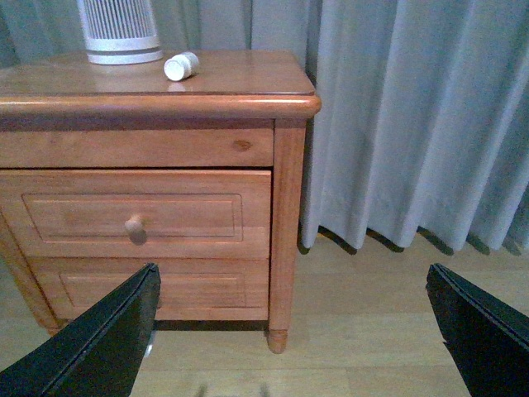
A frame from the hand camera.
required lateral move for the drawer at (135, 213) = left
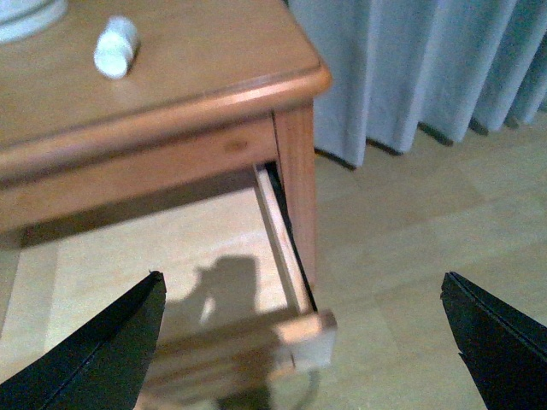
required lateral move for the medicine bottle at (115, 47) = left
